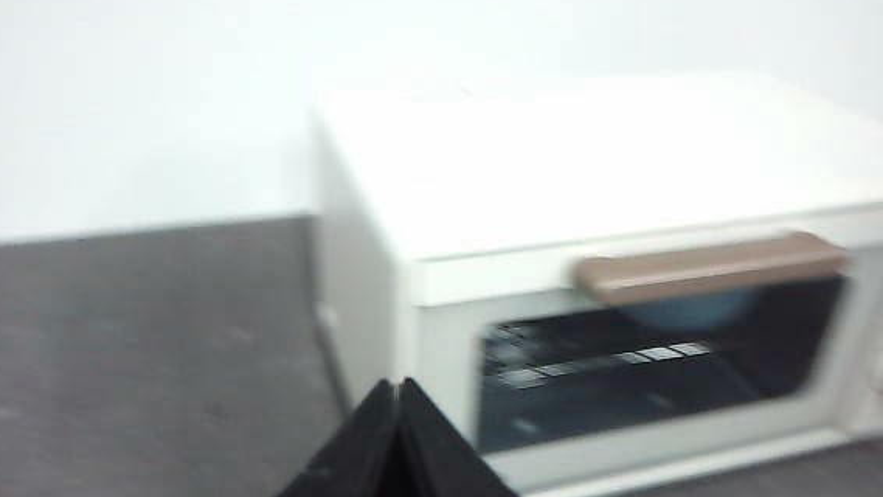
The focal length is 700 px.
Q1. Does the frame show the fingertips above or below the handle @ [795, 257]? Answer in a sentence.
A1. The fingertips appear below the handle @ [795, 257] in the frame.

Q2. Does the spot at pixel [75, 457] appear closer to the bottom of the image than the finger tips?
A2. Yes.

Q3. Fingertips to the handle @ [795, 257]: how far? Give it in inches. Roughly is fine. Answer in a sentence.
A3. The handle @ [795, 257] lies roughly 11 inches from the fingertips.

